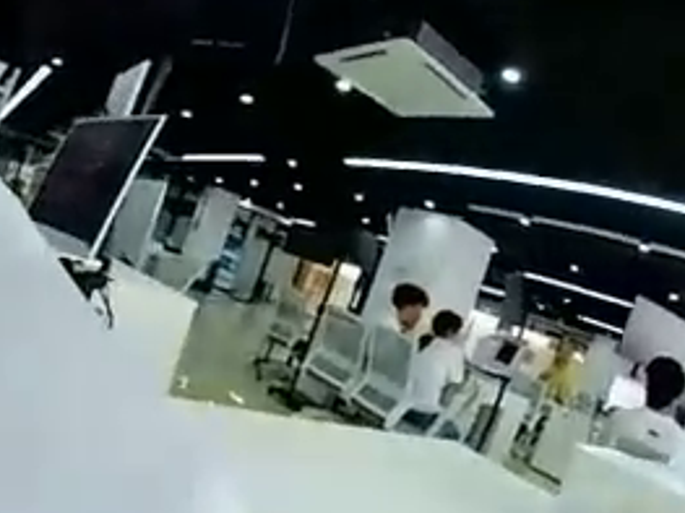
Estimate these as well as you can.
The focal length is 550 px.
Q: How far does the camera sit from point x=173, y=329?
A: about 2.114 m
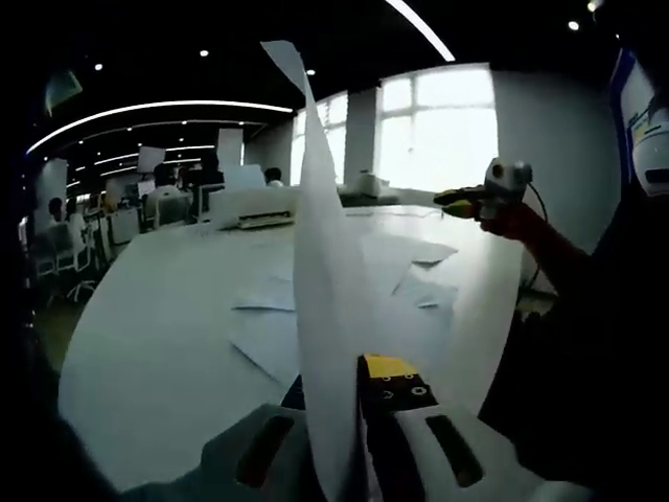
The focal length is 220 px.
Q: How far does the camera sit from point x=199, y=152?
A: about 4.652 m
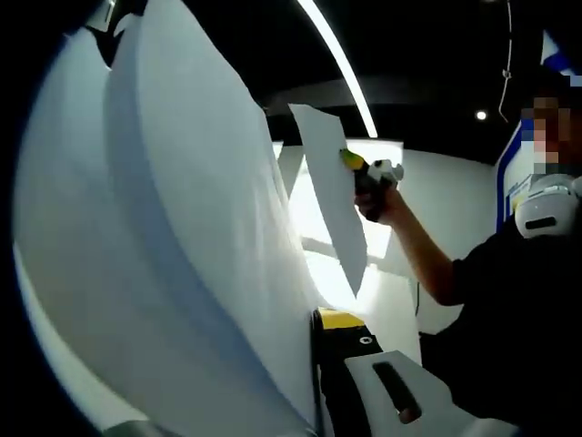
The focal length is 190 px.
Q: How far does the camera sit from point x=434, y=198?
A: about 2.268 m
